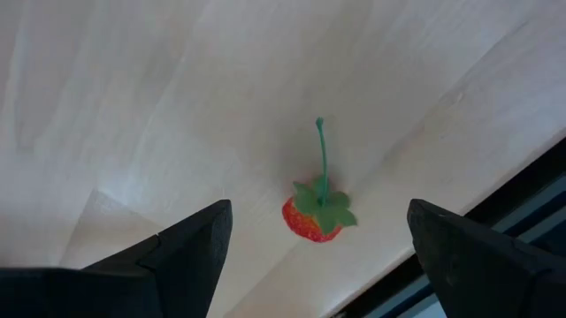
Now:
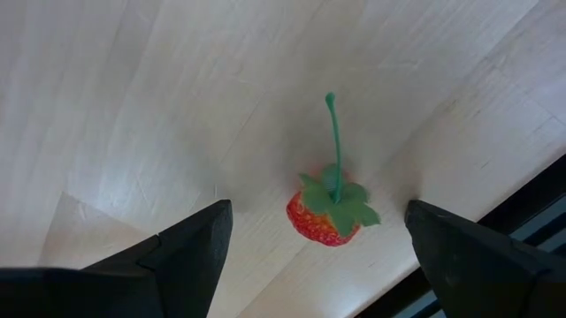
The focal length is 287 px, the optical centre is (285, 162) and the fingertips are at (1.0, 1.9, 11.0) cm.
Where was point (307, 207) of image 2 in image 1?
[298, 209]
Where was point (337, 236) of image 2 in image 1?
[322, 234]
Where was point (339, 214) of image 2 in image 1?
[323, 216]
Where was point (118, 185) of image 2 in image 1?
[140, 184]
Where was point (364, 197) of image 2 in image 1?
[347, 203]
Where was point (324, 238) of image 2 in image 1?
[311, 235]
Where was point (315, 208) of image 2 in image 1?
[304, 211]
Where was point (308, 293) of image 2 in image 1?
[299, 285]
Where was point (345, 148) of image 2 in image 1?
[332, 161]
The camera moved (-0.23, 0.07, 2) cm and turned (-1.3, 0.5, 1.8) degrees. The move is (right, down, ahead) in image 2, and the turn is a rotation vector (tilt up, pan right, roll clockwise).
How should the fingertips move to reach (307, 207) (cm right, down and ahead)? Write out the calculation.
Same point in image 1: (298, 209)
Lens distortion: small
With the camera's turn undone = (298, 209) rotated by (1.3, -0.5, -1.8) degrees = (297, 202)
Shift in x = 297 - 307 = -10 px
Pixels from centre = 297 - 285 = 12 px
Depth = (focal length * move right - pixels from centre * move ahead) / shift = (287 * (-0.23) - 12 * 2) / (-10) = (-66.01 - 24) / (-10) = -90.01 / (-10) = 9.0 cm
Right of the camera = (x - centre x) * depth / focal length = (307 - 285) * 9.0 / 287 = 0.7 cm
Down from the camera = (y - centre y) * depth / focal length = (207 - 162) * 9.0 / 287 = 1.4 cm
Offset = (right, down, depth) - fingertips = (0.7, 1.4, 9.0) - (1.0, 1.9, 11.0) = (-0.3, -0.5, -2.0) cm
Is that point where the fingertips would close? maybe
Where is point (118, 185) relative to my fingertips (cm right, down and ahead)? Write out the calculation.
Same point in image 1: (140, 184)
Lens distortion: small
With the camera's turn undone = (140, 184) rotated by (1.3, -0.5, -1.8) degrees = (138, 182)
Shift in x = 138 - 118 = 20 px
Pixels from centre = 138 - 285 = -147 px
Depth = (focal length * move right - pixels from centre * move ahead) / shift = (287 * (-0.23) - (-147) * 2) / 20 = (-66.01 - (-294)) / 20 = 227.99 / 20 = 11.4 cm
Right of the camera = (x - centre x) * depth / focal length = (118 - 285) * 11.4 / 287 = -6.6 cm
Down from the camera = (y - centre y) * depth / focal length = (185 - 162) * 11.4 / 287 = 0.9 cm
Offset = (right, down, depth) - fingertips = (-6.6, 0.9, 11.4) - (1.0, 1.9, 11.0) = (-7.6, -1.0, 0.4) cm
Is that point where the fingertips would close? no
